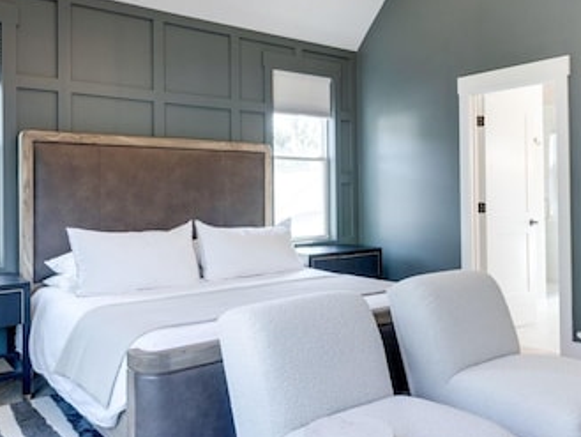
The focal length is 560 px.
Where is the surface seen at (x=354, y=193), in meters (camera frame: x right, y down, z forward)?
(0.68, -0.27, 5.81)

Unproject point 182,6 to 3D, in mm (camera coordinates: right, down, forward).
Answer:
(-891, -1776, 4631)

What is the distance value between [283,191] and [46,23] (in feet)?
8.04

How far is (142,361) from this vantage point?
7.53 feet

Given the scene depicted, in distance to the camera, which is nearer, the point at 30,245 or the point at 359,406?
the point at 359,406

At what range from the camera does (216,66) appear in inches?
194

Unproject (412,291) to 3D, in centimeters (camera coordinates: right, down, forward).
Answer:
(57, 33, 259)

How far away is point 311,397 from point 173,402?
2.03 feet

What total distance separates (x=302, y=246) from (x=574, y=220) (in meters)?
2.44

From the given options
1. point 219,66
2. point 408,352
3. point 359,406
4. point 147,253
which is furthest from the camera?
point 219,66

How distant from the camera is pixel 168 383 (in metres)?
2.30

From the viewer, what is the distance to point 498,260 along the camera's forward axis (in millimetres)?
4991

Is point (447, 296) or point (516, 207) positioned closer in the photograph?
point (447, 296)

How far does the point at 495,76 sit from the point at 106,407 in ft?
12.1

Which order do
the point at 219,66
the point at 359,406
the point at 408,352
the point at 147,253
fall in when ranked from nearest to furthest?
the point at 359,406 → the point at 408,352 → the point at 147,253 → the point at 219,66

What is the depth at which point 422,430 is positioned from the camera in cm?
191

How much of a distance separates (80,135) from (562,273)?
369 cm

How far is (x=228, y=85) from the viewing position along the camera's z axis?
16.4ft

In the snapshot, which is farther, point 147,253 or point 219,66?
point 219,66

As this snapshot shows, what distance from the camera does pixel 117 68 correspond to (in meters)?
4.42

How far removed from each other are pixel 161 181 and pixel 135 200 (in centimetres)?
26

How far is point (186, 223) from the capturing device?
4.51 meters

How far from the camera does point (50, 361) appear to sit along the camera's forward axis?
3324 mm
